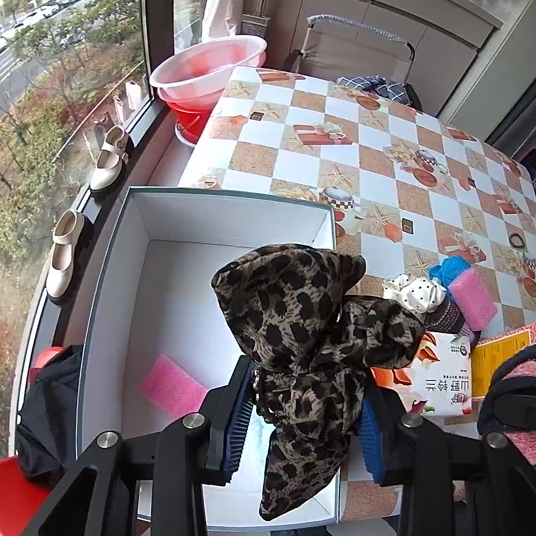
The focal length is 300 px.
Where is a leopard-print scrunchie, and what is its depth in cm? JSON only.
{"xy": [309, 328], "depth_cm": 8.7}
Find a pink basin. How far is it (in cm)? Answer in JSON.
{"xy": [208, 65], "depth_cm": 84.0}
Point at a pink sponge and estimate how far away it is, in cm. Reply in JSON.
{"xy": [174, 391], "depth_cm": 25.4}
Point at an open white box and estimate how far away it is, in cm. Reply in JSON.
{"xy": [232, 212], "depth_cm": 28.5}
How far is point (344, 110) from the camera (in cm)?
49.0
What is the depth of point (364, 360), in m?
0.092
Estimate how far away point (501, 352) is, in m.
0.281
